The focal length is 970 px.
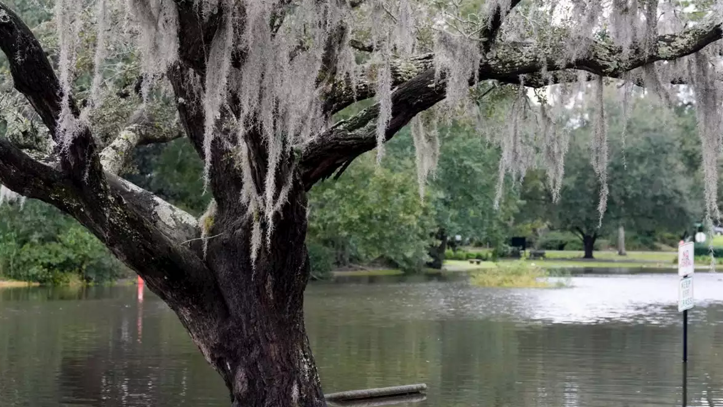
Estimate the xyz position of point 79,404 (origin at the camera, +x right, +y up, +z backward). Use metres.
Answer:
(-3.23, -2.31, -11.03)

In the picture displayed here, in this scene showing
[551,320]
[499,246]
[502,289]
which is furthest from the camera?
[499,246]

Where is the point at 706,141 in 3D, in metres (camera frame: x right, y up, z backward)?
(3.66, 0.66, -10.27)

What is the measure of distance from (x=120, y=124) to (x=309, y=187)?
3.66 metres

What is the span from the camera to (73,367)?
14.1 m

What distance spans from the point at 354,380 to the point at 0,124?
10211 millimetres

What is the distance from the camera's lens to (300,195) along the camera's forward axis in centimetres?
934

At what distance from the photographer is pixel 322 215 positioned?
133 ft

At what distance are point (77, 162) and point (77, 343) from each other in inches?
375

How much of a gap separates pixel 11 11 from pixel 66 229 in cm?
2827

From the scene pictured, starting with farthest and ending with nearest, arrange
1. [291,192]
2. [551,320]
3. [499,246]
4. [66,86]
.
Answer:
1. [499,246]
2. [551,320]
3. [291,192]
4. [66,86]

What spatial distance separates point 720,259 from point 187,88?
54.0m

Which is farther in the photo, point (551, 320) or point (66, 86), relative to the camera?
point (551, 320)

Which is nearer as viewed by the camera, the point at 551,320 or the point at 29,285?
the point at 551,320

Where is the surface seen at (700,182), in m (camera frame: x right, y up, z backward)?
(20.88, 1.30, -59.60)

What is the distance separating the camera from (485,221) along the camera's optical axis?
159 ft

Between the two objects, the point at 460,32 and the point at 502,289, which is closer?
the point at 460,32

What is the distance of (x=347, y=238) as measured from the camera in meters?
44.4

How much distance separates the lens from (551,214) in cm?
6206

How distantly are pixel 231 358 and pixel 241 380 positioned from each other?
10.1 inches

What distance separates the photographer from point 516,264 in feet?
124

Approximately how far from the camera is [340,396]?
11.2 meters

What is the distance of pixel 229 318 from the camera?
31.6ft
